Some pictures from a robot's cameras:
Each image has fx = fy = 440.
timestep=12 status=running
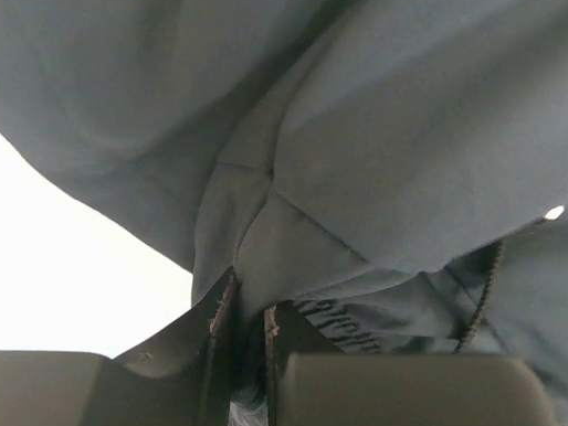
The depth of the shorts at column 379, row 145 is 4.0 inches.
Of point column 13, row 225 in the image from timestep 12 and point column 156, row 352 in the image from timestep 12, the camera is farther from point column 13, row 225 in the image from timestep 12.
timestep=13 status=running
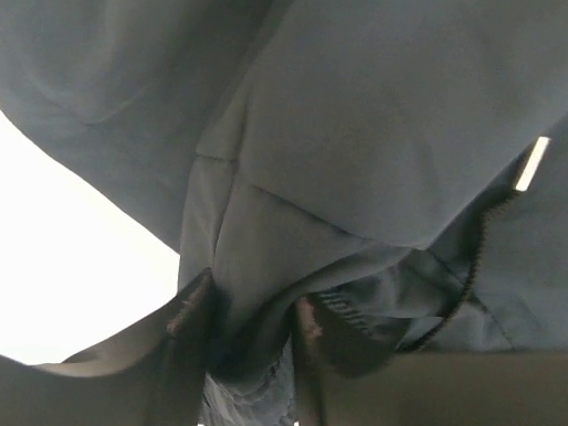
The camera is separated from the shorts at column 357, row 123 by 4.9 inches.
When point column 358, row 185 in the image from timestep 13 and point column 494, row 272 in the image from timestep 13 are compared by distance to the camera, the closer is point column 358, row 185 in the image from timestep 13.
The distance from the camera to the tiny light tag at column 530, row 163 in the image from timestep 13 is 6.6 inches.
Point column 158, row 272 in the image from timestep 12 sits 6.5 inches from the camera.
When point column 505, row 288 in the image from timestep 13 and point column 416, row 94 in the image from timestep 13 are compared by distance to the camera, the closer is point column 416, row 94 in the image from timestep 13.
